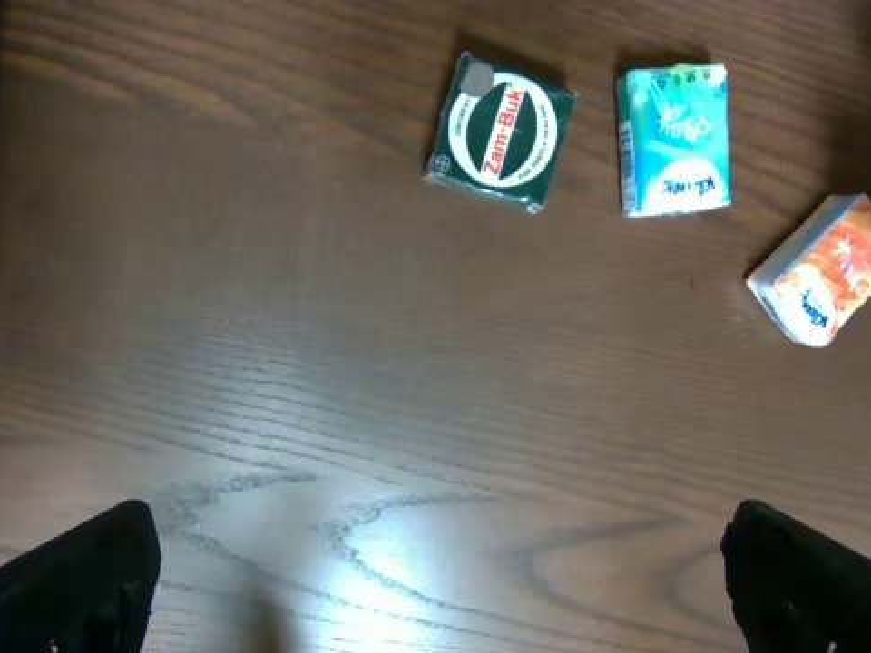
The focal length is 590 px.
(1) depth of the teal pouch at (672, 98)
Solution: around 11.7 inches
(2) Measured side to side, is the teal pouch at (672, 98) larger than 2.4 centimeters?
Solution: yes
